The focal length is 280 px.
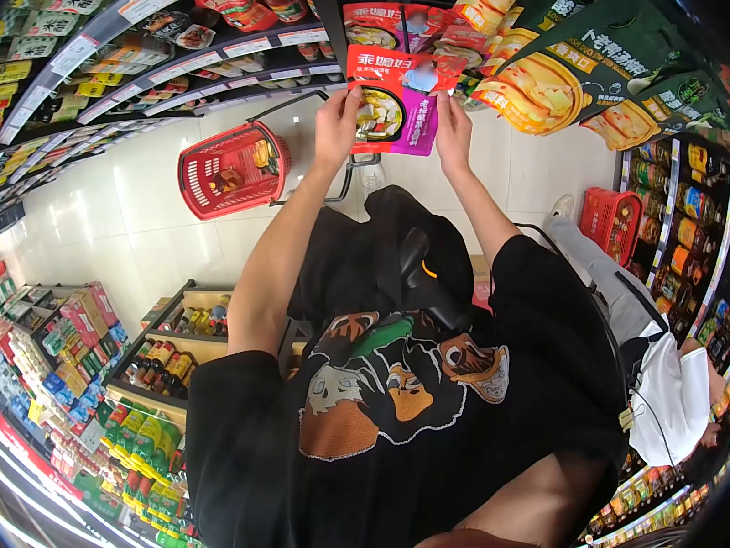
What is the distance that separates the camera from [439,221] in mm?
535

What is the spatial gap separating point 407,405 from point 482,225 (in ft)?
0.97

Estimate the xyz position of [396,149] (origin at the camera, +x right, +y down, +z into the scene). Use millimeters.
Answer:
(63, -236, 494)

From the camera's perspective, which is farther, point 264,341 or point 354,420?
point 264,341

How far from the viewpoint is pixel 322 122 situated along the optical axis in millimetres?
365

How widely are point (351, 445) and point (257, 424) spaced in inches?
3.53

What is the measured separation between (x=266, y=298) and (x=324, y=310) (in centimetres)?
13.4

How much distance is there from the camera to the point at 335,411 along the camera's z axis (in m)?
0.23

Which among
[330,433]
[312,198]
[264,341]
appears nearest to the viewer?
[330,433]

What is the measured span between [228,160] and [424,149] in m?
1.01

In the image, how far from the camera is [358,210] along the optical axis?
4.215ft

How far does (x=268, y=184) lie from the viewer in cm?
108.5

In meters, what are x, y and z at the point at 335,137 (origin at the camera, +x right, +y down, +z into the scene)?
(-0.040, -0.196, 0.370)

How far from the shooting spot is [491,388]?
0.782 ft

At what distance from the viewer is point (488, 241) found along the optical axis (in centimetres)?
40.5

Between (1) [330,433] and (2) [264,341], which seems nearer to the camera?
(1) [330,433]

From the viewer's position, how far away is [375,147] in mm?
495

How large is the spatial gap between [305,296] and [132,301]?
186.8 cm

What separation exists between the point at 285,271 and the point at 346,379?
0.16 meters

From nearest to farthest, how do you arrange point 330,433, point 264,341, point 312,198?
1. point 330,433
2. point 264,341
3. point 312,198

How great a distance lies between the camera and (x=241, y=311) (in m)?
0.32

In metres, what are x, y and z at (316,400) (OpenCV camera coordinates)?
(-0.045, 0.120, 0.245)
